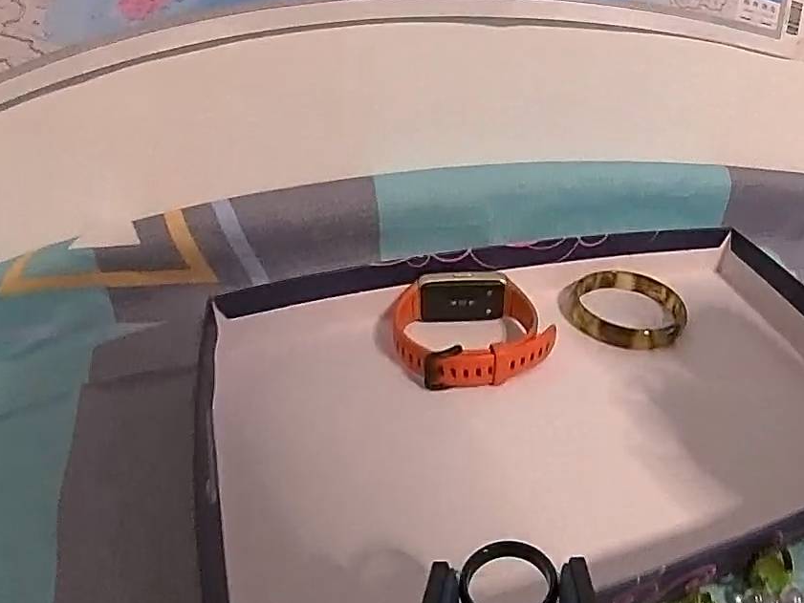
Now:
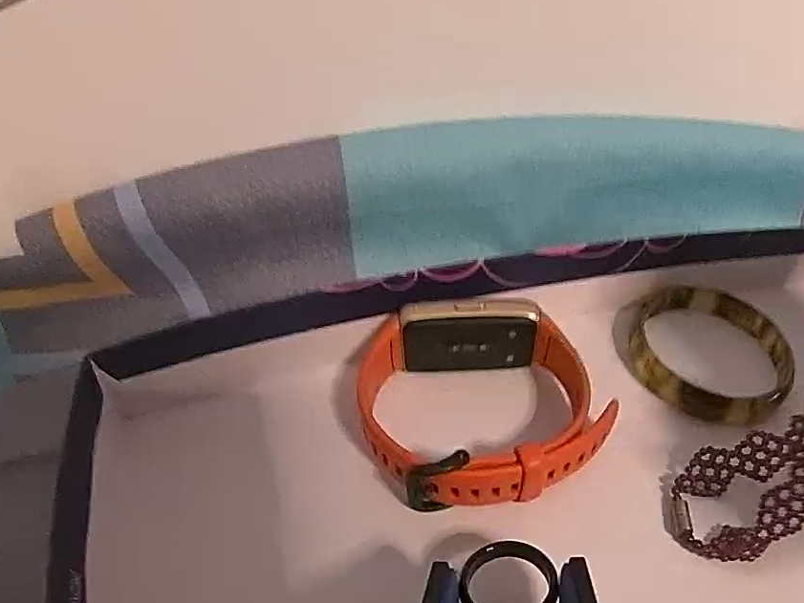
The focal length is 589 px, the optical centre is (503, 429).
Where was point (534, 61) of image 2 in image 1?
[506, 123]
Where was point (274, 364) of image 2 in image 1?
[335, 313]
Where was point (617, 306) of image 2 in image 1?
[562, 284]
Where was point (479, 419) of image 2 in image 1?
[468, 337]
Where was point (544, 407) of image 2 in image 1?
[510, 337]
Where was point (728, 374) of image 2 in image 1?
[637, 318]
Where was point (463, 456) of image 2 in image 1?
[458, 348]
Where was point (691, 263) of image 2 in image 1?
[615, 255]
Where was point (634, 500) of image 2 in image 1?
[568, 387]
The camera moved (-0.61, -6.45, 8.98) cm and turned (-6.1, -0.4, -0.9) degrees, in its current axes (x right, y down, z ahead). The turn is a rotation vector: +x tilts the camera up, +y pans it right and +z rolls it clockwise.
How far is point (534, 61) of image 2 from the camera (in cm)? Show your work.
In image 1: (506, 123)
Lens distortion: too large to triangulate
Depth by eye ≈ 21.2 cm
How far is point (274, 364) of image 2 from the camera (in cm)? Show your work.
In image 1: (335, 313)
Lens distortion: too large to triangulate
Depth by eye ≈ 17.2 cm
